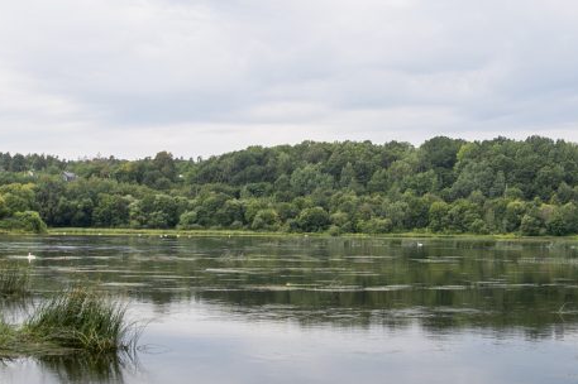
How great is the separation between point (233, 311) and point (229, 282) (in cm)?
1126

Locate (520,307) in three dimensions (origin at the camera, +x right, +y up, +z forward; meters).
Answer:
(7.30, -3.65, 27.33)

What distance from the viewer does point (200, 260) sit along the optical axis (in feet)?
181

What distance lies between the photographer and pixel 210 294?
102ft

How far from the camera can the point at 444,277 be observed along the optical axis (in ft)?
135

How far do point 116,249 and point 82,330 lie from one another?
54.4m

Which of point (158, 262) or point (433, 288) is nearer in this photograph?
point (433, 288)

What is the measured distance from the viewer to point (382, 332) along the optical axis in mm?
21393

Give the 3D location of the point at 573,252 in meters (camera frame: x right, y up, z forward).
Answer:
(24.72, -5.23, 75.53)

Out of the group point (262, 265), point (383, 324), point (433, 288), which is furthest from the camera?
point (262, 265)

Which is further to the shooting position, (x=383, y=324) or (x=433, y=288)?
(x=433, y=288)

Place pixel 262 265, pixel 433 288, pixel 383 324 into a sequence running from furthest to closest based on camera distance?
pixel 262 265
pixel 433 288
pixel 383 324

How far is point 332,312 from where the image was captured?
25641 mm

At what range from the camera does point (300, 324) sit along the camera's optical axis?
23152 mm

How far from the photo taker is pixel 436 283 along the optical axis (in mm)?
37174

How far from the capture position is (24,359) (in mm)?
17144

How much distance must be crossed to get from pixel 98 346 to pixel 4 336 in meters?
1.96

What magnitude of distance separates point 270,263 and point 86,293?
33307 millimetres

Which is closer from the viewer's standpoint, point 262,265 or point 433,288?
point 433,288

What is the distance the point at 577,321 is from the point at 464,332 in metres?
4.47

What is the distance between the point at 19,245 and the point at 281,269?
3768cm

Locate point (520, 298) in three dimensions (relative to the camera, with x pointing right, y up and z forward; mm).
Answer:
(8080, -3733, 30289)

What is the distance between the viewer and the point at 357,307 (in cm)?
2707
